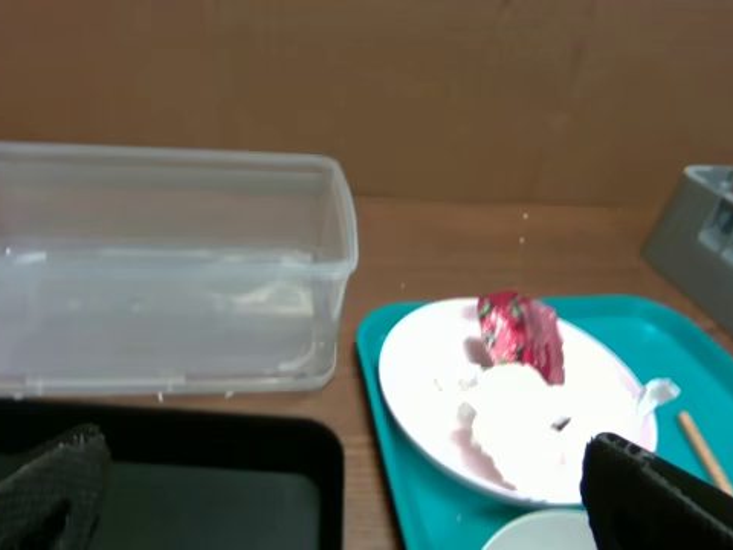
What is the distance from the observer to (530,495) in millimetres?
274

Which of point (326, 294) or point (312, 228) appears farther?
point (312, 228)

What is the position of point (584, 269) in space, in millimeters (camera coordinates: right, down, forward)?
(232, -6, 538)

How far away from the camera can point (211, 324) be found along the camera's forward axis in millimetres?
318

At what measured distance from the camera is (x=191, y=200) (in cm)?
44.3

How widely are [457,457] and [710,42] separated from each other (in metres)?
0.580

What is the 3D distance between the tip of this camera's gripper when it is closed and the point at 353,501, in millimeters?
214

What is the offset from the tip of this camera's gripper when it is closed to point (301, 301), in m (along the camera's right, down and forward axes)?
(-0.036, -0.017, 0.214)

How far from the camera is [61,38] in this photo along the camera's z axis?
1.627 feet

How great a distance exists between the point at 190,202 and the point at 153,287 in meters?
0.177

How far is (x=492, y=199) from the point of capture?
0.663m

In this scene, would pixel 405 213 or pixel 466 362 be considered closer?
pixel 466 362

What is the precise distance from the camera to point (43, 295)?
0.286 metres

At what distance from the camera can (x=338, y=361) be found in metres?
0.382

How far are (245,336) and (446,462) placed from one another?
0.150 m

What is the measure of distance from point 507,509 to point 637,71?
21.05 inches

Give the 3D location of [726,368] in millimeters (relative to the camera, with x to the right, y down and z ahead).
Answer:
(289, 75, 405)

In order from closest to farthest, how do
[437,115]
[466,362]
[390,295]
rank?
[466,362] → [390,295] → [437,115]

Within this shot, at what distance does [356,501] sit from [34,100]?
1.767 ft

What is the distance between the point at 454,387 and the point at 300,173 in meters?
0.222

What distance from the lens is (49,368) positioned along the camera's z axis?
1.058 feet

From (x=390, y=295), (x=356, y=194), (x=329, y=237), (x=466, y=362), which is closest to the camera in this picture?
(x=466, y=362)

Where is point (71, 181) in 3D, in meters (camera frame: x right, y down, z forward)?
(-0.255, -0.081, 0.417)

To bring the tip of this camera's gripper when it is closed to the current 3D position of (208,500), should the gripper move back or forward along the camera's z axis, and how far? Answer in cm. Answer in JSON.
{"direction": "forward", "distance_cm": 17.7}

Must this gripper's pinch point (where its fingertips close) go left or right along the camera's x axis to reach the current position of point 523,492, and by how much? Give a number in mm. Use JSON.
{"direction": "right", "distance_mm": 91}

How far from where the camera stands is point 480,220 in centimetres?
61.1

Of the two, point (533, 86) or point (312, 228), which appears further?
point (533, 86)
